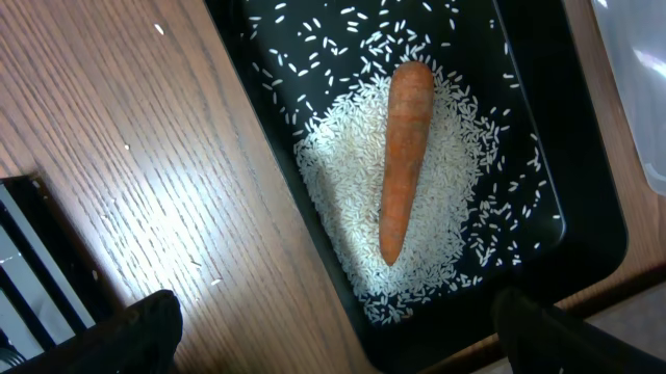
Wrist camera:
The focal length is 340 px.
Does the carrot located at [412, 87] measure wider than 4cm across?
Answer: No.
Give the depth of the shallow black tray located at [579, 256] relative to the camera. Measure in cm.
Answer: 24.2cm.
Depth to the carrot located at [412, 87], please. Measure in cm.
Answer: 20.1cm.
